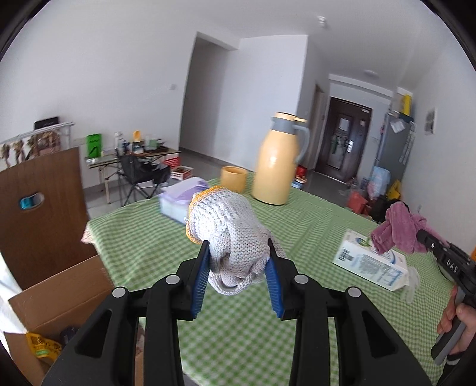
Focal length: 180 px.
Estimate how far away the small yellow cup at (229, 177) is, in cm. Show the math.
Physical span ≈ 9.2 cm
Opposite edges: (220, 176), (246, 181)
Span in the image = √((246 − 220)² + (181 − 176)²) = 26 px
Distance = focal length × physical span / span in the image = 180 × 9.2 / 26 = 63.7 cm
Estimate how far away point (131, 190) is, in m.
1.619
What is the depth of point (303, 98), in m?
2.523
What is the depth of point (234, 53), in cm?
272.9
